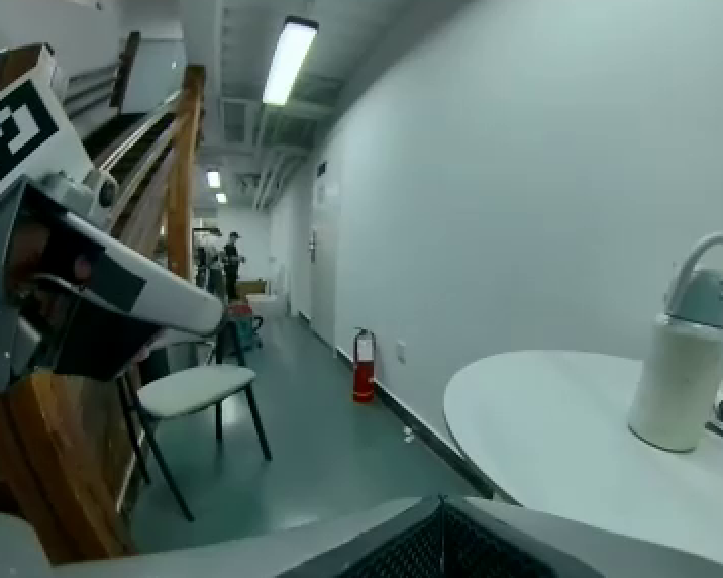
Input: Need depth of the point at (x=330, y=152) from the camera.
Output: Approximately 307.3 cm.
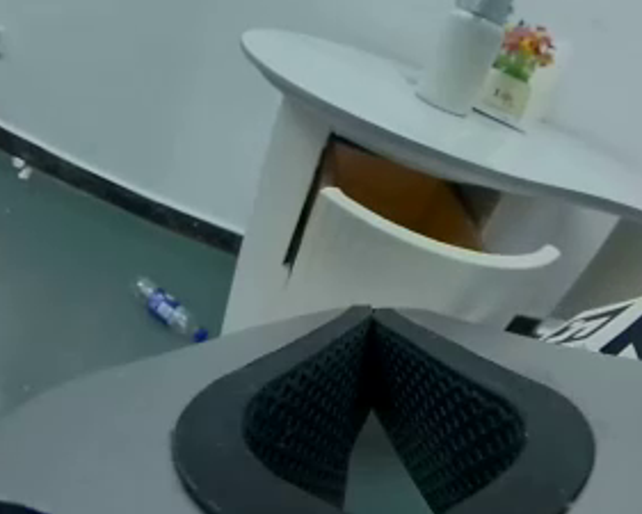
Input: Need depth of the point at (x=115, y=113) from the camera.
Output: Approximately 91.5 cm.
